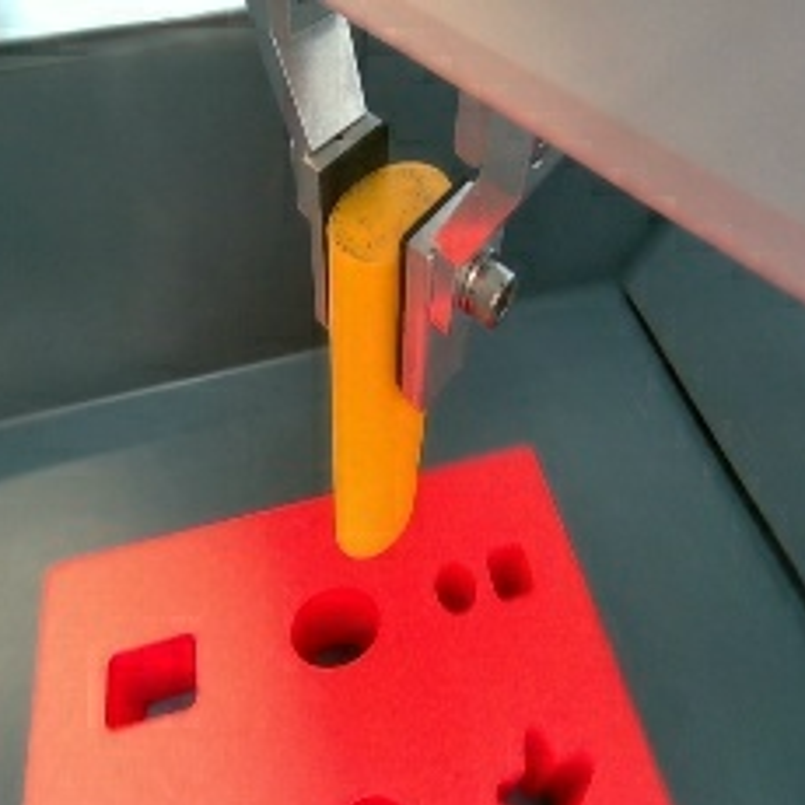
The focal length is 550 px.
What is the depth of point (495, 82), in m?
0.073
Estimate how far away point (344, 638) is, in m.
0.253
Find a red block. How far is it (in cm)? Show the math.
Pixel: (218, 708)
Opposite edges: (40, 673), (617, 673)
Size in the image = 617 - 40 = 577 px
Physical size ≈ 22.9 cm
Depth = focal length · physical size / size in the image = 550 · 22.9 / 577 = 21.8 cm
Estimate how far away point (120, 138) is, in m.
0.277
